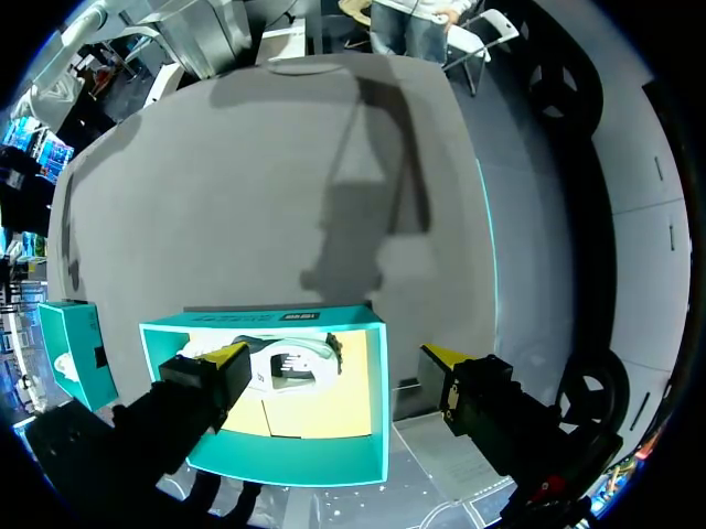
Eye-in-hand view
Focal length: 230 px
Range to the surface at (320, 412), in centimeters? About 39.0 centimeters from the camera.
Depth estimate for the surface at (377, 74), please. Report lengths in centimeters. Close to 42.4 centimeters.
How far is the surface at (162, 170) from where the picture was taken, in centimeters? Around 39.6 centimeters.
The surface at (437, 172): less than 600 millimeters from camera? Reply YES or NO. YES.
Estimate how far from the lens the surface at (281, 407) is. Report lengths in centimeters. Roughly 38.8 centimeters from the viewpoint.
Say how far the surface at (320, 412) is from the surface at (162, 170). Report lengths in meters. 0.645 meters or so.
